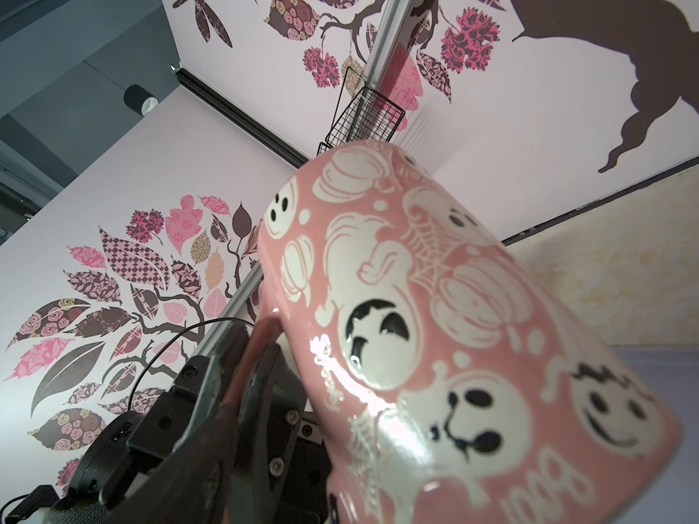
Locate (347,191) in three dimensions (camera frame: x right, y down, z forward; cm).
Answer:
(-0.1, -2.2, 9.7)

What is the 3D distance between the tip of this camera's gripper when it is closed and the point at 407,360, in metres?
0.038

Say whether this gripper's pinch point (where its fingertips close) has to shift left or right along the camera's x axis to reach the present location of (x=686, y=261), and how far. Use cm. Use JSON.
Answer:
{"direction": "right", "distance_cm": 34.7}

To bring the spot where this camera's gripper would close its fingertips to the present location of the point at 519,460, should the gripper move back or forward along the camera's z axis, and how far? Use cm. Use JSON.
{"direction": "back", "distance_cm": 3.8}

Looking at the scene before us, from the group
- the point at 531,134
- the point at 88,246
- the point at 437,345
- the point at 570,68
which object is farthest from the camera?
the point at 88,246

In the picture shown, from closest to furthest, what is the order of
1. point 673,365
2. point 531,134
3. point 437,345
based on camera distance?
1. point 437,345
2. point 673,365
3. point 531,134

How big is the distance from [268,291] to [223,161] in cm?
84.3

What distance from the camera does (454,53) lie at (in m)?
0.463

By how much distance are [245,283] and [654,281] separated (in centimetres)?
74.8

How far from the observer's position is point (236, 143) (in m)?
0.856

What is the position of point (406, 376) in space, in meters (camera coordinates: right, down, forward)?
(0.014, 0.025, 0.071)

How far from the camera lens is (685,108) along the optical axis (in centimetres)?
35.6

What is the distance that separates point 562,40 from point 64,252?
40.83 inches

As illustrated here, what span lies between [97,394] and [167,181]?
501 millimetres

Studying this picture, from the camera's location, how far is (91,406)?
642 millimetres

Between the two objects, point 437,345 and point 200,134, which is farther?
point 200,134

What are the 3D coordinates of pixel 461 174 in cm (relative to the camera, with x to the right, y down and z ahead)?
(23.9, -17.6, 62.5)

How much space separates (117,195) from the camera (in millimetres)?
742

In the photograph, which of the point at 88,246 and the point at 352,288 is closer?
the point at 352,288

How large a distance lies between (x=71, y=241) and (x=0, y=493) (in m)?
0.485

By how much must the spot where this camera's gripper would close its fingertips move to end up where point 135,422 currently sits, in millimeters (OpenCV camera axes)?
(-134, 47, 89)

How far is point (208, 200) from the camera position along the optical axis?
801 millimetres

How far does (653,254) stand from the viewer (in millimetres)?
344

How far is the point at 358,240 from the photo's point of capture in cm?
8.9

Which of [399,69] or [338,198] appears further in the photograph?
[399,69]

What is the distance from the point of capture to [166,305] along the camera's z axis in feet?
2.363

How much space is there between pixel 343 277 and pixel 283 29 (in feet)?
2.178
